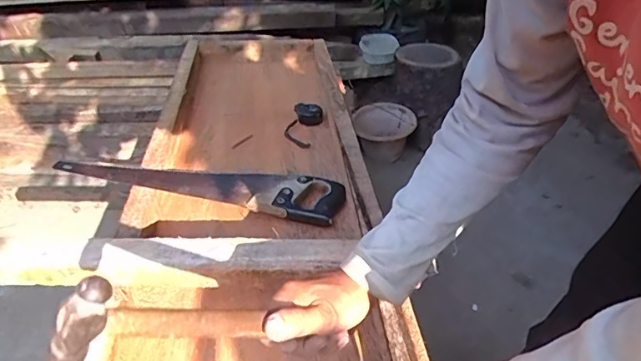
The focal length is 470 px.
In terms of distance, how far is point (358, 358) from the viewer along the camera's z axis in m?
0.60

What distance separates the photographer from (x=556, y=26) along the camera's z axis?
1.163 feet

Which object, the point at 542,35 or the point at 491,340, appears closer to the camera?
the point at 542,35

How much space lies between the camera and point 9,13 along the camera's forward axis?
221.4 cm

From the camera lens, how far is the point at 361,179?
2.699 ft

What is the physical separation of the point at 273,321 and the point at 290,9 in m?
2.02

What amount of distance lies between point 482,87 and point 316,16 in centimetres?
193.7

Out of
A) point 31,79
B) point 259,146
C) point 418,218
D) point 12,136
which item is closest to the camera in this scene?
point 418,218

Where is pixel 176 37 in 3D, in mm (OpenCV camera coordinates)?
(-668, -664, 2186)

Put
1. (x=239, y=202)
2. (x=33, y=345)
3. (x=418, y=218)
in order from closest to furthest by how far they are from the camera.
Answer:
(x=418, y=218) → (x=239, y=202) → (x=33, y=345)

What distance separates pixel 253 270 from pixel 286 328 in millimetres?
206

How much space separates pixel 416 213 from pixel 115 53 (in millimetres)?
1962

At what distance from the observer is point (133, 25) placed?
2.19m

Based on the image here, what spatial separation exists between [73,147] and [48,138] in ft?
0.39

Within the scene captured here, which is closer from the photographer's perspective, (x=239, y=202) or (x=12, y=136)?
(x=239, y=202)

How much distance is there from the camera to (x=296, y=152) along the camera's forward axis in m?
1.00

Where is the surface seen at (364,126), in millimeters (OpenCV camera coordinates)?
(177, -217, 1902)

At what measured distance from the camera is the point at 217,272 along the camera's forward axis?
0.61m

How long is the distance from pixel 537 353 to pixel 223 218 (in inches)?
24.12

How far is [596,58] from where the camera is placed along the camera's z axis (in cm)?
32.9

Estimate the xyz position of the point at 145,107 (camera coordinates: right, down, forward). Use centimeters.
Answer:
(-68.3, -28.5, 183.8)

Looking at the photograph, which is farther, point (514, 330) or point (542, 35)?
point (514, 330)

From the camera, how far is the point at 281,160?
0.97 m
